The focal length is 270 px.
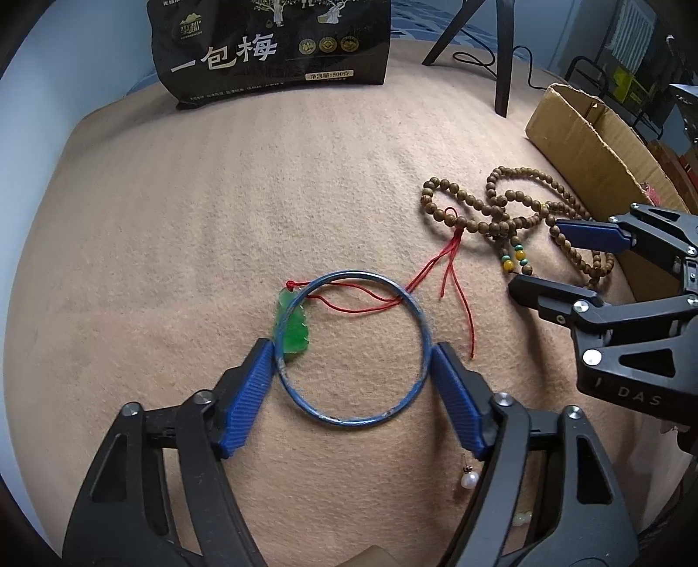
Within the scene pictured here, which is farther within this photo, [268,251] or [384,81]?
[384,81]

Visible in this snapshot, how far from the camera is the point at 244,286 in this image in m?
0.12

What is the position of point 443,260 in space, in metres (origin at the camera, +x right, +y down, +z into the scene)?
(0.048, -0.007, 0.133)

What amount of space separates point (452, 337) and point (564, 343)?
0.244 ft

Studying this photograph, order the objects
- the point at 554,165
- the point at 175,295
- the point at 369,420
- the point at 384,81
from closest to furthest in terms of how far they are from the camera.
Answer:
the point at 369,420, the point at 175,295, the point at 554,165, the point at 384,81

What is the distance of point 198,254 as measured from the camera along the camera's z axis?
132 mm

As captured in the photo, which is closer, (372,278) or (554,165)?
(372,278)

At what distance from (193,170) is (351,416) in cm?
18.7

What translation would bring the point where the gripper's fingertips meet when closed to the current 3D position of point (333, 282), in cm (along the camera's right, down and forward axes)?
(-0.8, -3.1, -0.3)

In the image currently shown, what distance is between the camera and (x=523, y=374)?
4.20 inches

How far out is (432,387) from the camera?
0.349 ft

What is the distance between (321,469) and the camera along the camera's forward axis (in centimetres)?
9.1

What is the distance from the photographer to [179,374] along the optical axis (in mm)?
105

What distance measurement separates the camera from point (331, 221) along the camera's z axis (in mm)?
142

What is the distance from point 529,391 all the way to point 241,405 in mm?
129

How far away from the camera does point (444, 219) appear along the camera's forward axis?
0.14m

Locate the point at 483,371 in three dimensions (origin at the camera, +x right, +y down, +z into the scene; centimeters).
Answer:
(6.2, 4.5, 10.9)

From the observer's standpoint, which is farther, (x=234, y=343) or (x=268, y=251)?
(x=268, y=251)

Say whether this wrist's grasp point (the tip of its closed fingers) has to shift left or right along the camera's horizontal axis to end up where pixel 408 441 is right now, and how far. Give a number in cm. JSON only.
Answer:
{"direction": "right", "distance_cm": 2.5}

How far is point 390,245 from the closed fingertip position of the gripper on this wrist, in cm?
5.4

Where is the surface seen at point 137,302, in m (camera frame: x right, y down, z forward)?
(-0.122, 0.016, 0.119)

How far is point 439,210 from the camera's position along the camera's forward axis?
13.7cm

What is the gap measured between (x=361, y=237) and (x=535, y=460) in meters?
0.15

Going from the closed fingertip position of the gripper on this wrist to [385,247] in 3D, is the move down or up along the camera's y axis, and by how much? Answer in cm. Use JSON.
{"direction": "up", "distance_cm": 4.9}

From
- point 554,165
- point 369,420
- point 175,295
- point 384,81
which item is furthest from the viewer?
point 384,81

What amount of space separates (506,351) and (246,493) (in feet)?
0.46

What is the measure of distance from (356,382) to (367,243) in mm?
68
